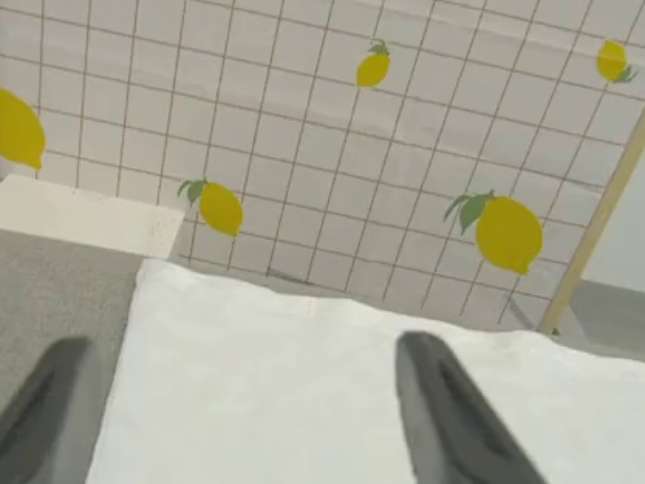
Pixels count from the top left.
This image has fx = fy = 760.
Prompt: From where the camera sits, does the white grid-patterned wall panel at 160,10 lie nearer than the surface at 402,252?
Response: yes

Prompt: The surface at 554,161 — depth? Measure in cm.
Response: 89.5 cm

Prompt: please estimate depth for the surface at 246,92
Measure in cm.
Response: 85.4 cm

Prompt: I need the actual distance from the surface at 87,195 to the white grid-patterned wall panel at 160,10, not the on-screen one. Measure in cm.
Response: 23.8 cm

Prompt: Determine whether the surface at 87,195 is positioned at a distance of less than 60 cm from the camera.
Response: no

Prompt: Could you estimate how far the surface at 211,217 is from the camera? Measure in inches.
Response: 36.5 in

